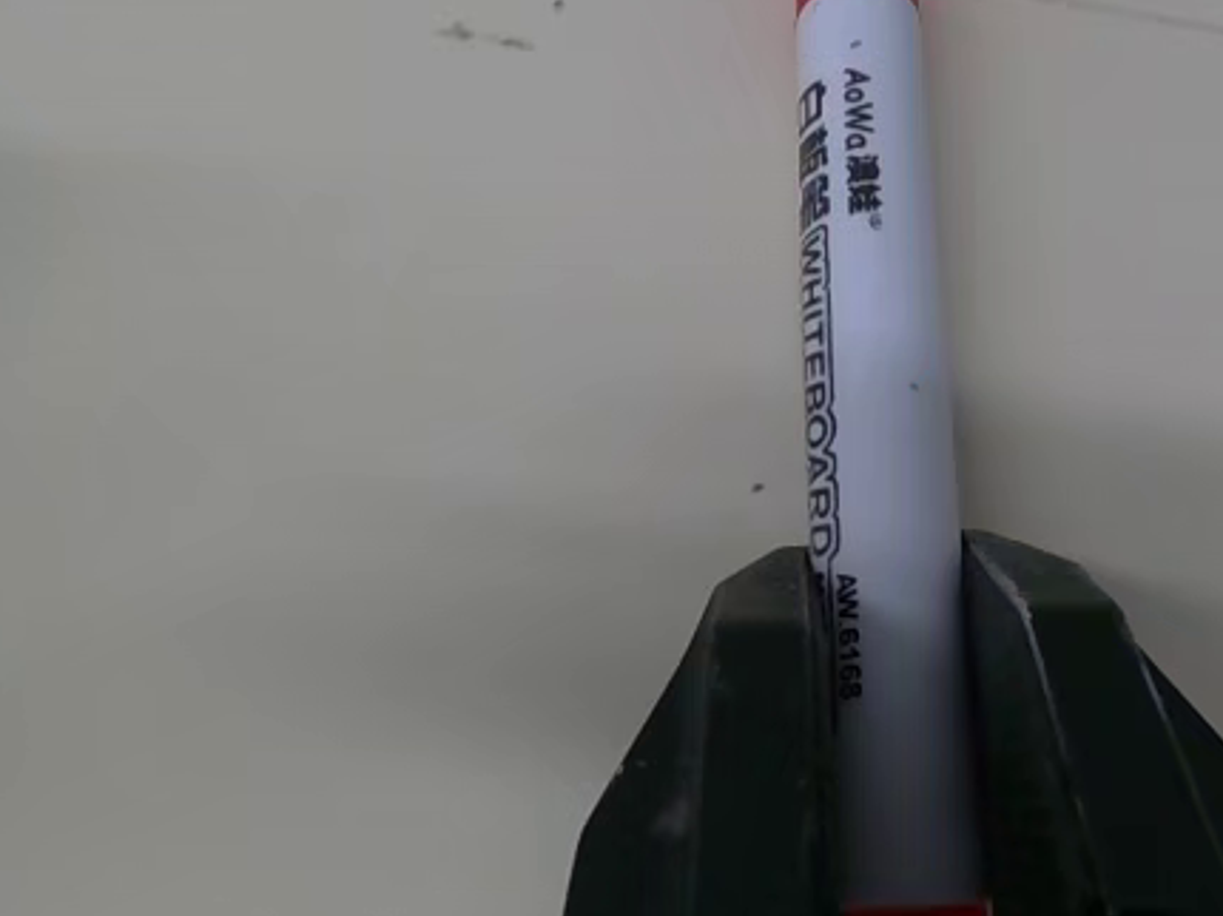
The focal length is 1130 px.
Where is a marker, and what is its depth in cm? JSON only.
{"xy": [871, 325], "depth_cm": 10.4}
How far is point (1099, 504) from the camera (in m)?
0.114
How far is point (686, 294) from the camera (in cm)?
12.0
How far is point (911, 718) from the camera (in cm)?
8.8
